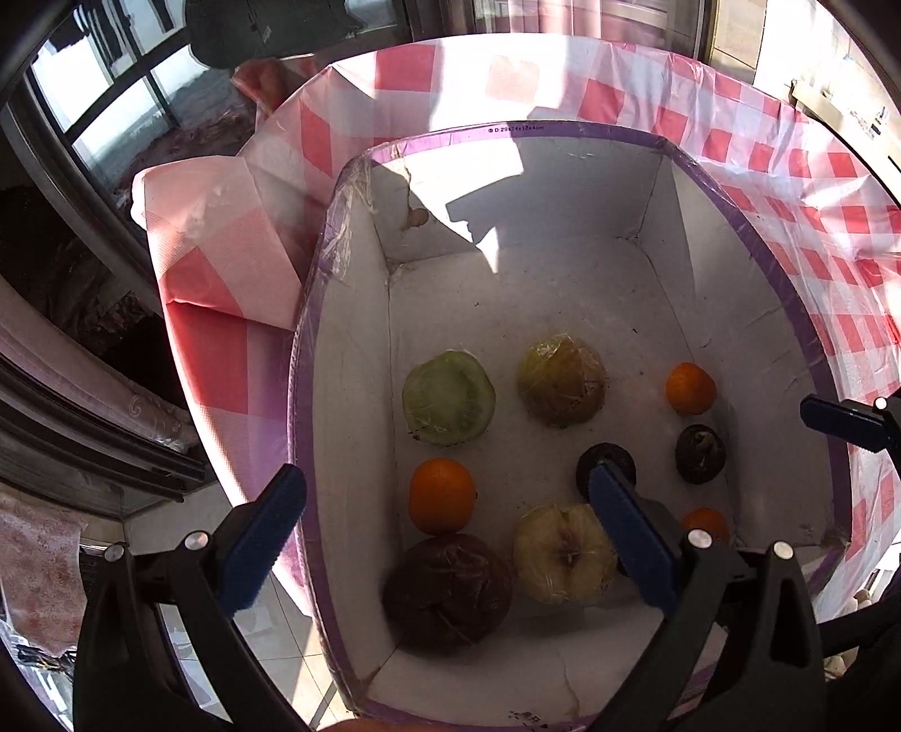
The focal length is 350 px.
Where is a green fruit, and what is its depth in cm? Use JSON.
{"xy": [449, 392], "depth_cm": 20.7}
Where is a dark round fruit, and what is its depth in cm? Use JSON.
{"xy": [699, 446], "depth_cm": 18.2}
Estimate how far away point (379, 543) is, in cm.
16.9
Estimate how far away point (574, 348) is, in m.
0.21
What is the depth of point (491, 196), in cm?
24.8
